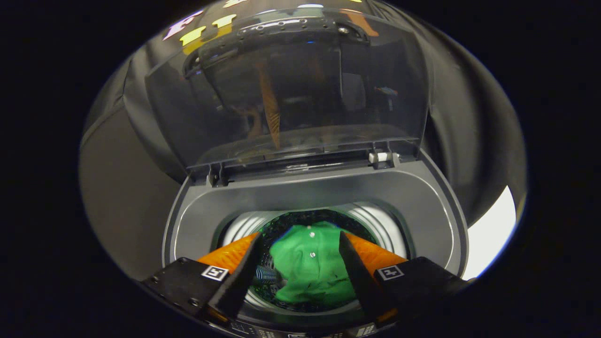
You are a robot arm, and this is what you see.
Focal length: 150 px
Query: Along the viewing direction, how far away is the drum at [375, 225], in cm? Digits only.
Result: 19.9
Query: distance the washing machine at [425, 197] and the drum at [375, 225]
(in cm) Digits only.
Result: 8.7
Query: Between pixel [389, 231] and pixel [404, 143], how far is it, in cm? Digits only.
Result: 14.4
Query: What depth would a depth sensor at the camera report for the washing machine at [425, 197], in cm? Digits only.
Result: 14.7
Query: how far behind pixel [404, 143], depth-wise, is pixel [377, 204], in cm? Digits only.
Result: 4.3
Query: From pixel [414, 162], how far is pixel [224, 241], in cm? Digits only.
Result: 32.2
